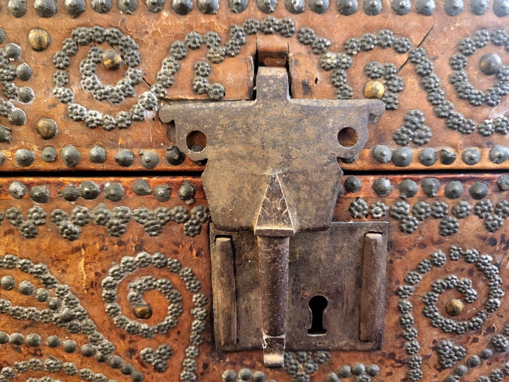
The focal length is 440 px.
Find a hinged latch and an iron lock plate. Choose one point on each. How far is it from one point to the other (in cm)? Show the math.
Hinged latch: pixel (273, 175), depth ≈ 23.4 cm
Iron lock plate: pixel (309, 276), depth ≈ 26.4 cm
Difference across the image ≈ 6.4 cm
Depth difference = 26.4 - 23.4 = 3.0 cm
Distance = √(difference across the image² + depth difference²) = √(6.4² + 3.0²) = 7.1 cm
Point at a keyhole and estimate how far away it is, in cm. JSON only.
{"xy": [317, 315], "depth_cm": 27.7}
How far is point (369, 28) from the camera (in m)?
0.248
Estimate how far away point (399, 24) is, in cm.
24.8
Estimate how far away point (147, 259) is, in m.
0.263
